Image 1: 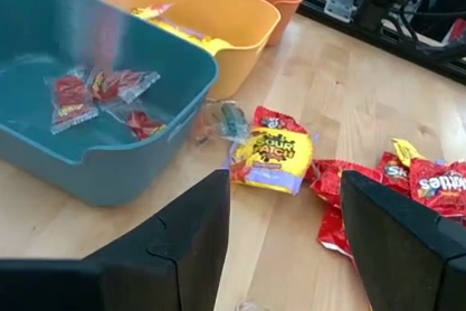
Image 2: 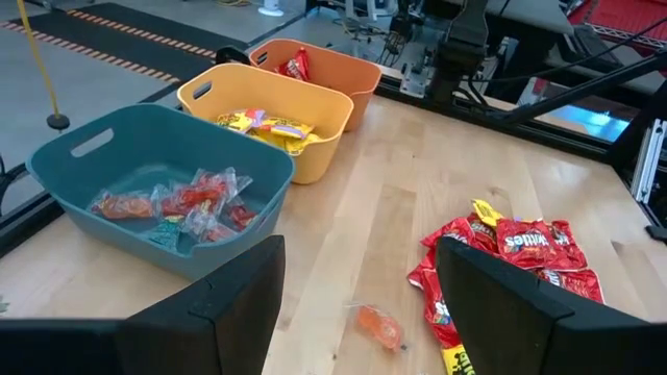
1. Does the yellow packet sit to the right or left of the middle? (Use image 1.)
right
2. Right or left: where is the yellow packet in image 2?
right
